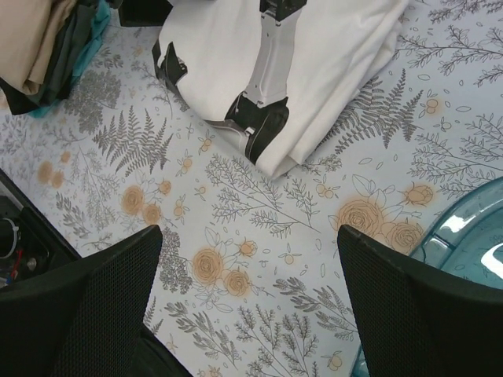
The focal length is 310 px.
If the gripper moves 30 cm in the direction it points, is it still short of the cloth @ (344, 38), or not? No.
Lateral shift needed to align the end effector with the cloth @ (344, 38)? Right 8.4 cm.
